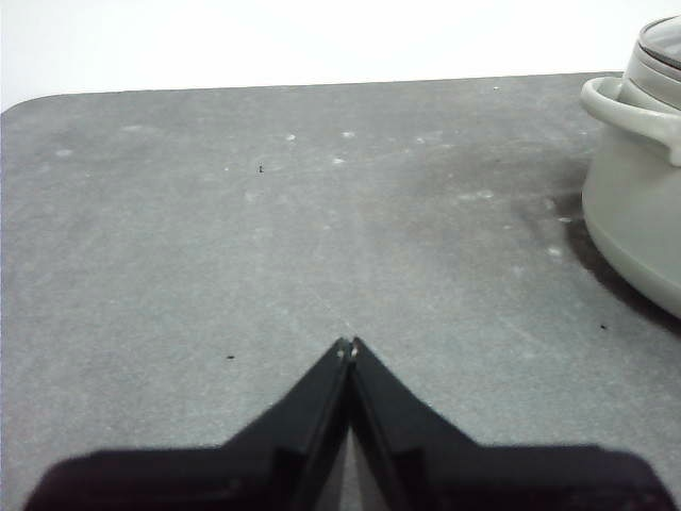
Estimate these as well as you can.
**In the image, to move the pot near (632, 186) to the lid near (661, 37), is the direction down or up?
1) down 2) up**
2

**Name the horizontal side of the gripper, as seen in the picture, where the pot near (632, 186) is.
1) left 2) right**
2

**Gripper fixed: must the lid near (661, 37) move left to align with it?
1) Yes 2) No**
1

